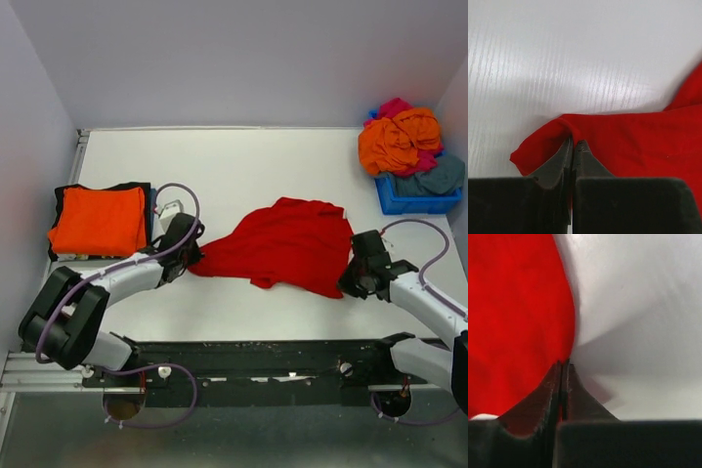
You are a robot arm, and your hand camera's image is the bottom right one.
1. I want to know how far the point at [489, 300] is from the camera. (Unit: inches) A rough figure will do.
5 inches
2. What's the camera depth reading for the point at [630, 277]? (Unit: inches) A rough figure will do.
5 inches
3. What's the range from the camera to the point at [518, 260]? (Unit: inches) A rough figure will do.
5 inches
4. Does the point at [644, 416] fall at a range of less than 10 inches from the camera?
Yes
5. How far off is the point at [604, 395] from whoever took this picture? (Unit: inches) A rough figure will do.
6 inches
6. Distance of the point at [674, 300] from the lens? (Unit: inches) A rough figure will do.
5 inches
